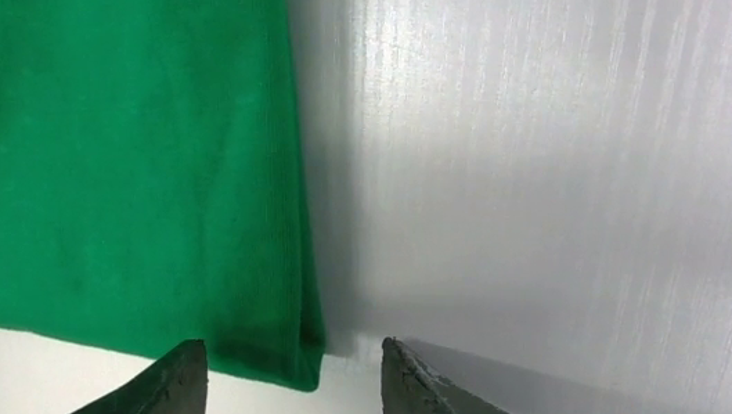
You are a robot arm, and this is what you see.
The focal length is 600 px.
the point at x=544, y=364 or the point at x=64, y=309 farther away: the point at x=64, y=309
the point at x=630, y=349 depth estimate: 5.2 in
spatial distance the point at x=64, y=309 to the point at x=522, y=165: 5.8 in
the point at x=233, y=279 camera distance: 6.1 in
